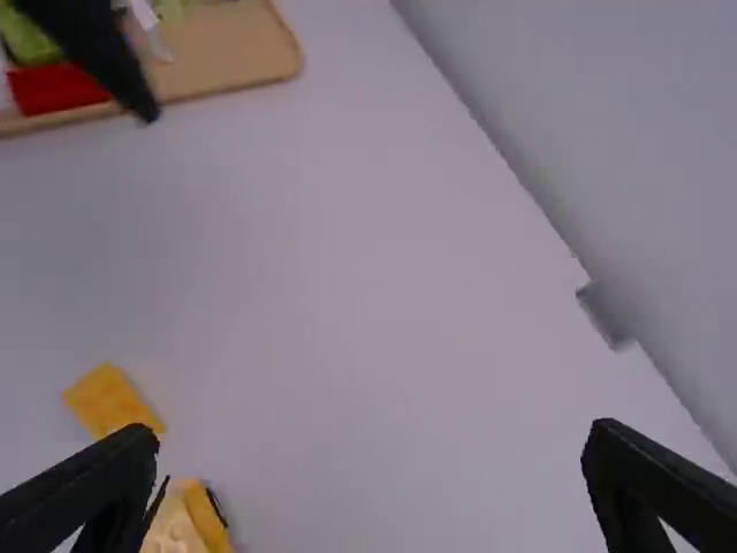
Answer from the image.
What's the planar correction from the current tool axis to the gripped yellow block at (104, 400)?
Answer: 16.9 cm to the left; 11.8 cm down
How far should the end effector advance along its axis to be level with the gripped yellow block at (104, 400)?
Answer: 15.1 cm
